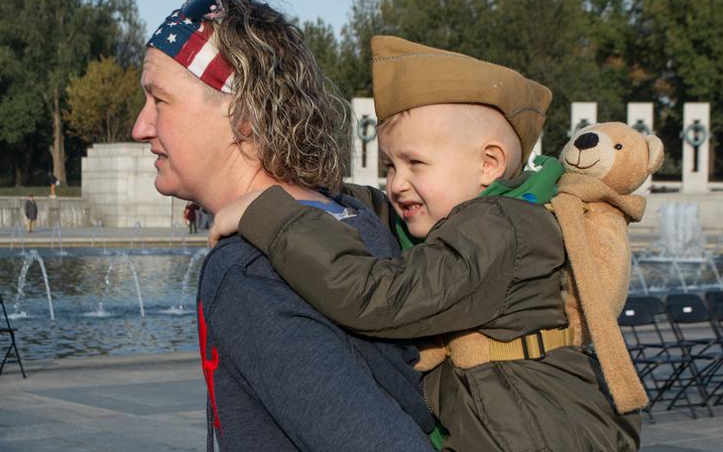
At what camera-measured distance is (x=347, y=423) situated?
1.77m

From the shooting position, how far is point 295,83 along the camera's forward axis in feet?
6.73

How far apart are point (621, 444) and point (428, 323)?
0.43 metres

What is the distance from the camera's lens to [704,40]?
2460 inches

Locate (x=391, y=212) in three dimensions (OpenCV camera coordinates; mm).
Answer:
(64, -30, 2696)

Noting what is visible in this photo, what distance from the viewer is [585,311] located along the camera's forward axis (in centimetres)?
219

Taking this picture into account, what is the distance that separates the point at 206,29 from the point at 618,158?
953 millimetres

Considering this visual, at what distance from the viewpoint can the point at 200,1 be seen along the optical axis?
210cm

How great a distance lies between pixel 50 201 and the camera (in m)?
43.7

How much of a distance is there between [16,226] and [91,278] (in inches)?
774

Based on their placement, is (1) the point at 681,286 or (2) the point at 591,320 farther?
(1) the point at 681,286

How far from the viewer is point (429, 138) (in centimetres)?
225

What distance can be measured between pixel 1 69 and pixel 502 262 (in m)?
67.0

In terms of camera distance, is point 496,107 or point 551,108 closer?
point 496,107

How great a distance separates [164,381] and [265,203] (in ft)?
32.0

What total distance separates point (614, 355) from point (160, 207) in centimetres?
4167

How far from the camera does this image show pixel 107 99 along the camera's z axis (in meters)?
65.6

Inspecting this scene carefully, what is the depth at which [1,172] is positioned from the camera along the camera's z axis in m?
76.3

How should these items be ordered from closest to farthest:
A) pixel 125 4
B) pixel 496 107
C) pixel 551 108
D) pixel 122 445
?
pixel 496 107
pixel 122 445
pixel 551 108
pixel 125 4

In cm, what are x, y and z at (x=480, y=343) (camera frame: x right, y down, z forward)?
(20, 20, 211)

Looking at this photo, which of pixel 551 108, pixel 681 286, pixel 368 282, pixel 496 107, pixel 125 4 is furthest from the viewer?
pixel 125 4

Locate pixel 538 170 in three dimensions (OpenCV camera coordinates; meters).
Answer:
(0.34, -0.11, 2.41)

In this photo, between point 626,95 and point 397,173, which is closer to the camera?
point 397,173
